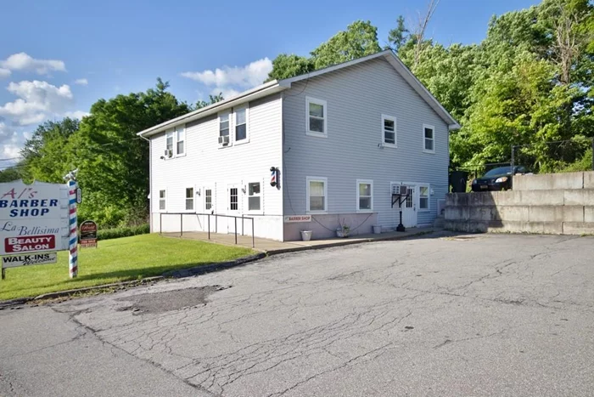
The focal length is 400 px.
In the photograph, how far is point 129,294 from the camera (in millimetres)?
7957

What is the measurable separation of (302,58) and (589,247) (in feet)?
129

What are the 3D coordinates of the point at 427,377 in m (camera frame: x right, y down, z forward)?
(1.20, 1.66, 3.74)

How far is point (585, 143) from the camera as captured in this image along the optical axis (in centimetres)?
1595

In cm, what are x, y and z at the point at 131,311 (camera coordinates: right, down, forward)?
(-274, 186, 666)

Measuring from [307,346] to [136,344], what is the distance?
84.9 inches

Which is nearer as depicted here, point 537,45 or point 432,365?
point 432,365

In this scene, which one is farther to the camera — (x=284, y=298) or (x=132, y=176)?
(x=132, y=176)

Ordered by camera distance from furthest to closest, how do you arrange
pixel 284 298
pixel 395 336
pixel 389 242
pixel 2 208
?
pixel 389 242, pixel 2 208, pixel 284 298, pixel 395 336

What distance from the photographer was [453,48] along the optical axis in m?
35.7

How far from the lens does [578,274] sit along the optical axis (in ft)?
26.3

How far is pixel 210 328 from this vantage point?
5539mm

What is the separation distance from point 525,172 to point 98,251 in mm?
18742

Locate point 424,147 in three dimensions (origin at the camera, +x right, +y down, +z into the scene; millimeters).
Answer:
(6921, -2759, 21891)

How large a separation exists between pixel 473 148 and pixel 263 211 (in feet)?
60.9

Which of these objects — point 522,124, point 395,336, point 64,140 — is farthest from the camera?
point 64,140

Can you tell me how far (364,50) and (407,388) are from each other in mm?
47561

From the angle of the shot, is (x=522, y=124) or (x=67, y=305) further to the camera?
(x=522, y=124)

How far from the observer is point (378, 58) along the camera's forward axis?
63.2 feet

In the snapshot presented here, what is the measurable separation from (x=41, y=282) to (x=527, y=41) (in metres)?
34.2

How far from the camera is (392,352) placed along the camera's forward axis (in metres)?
4.39

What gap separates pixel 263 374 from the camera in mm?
3986

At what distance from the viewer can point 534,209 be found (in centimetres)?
1619
